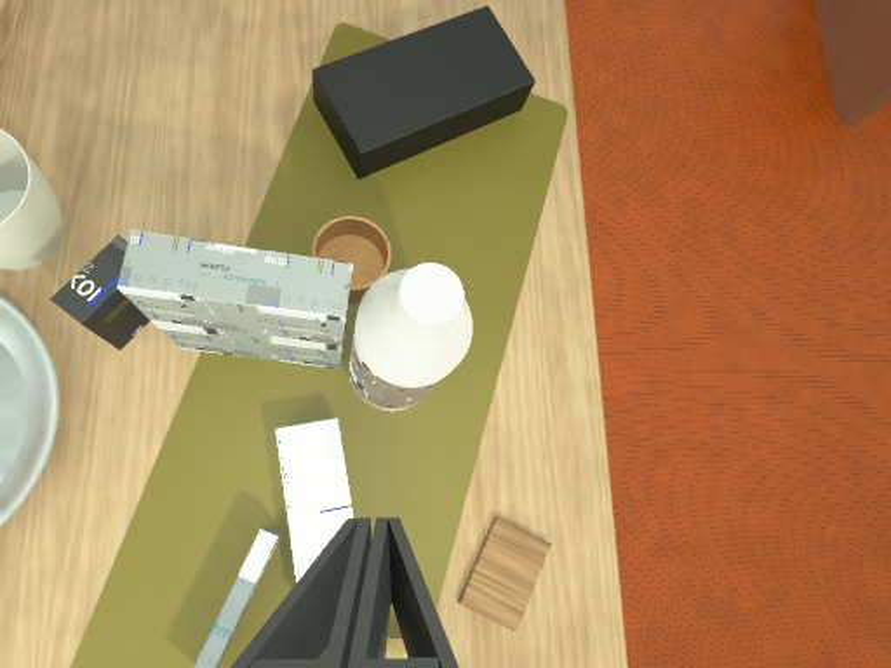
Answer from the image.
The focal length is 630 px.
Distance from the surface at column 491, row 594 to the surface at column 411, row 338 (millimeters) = 221
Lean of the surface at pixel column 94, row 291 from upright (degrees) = 89
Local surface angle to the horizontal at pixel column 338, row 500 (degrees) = 0
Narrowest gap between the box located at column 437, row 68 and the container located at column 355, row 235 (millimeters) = 48
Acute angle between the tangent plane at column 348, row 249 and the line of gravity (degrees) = 90
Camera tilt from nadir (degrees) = 17
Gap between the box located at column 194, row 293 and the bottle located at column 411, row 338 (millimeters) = 5
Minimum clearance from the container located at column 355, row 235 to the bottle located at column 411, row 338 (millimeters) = 22
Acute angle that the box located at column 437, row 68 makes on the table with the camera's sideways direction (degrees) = 30
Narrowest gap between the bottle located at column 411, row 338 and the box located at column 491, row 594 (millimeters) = 99
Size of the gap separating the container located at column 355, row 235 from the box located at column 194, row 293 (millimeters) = 19
